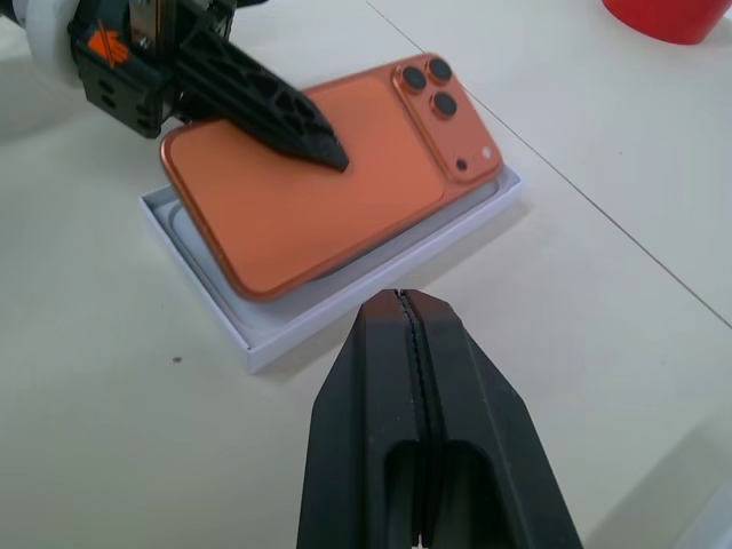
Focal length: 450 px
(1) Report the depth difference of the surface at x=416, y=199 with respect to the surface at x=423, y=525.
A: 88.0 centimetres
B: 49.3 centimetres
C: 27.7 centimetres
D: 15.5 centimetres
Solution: D: 15.5 centimetres
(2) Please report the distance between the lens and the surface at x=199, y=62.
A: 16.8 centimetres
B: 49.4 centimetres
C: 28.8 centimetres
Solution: A: 16.8 centimetres
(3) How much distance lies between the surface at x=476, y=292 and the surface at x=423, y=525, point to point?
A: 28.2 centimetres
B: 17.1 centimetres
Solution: B: 17.1 centimetres
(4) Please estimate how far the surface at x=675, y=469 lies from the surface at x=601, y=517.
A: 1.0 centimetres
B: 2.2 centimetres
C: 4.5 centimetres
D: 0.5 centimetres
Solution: C: 4.5 centimetres
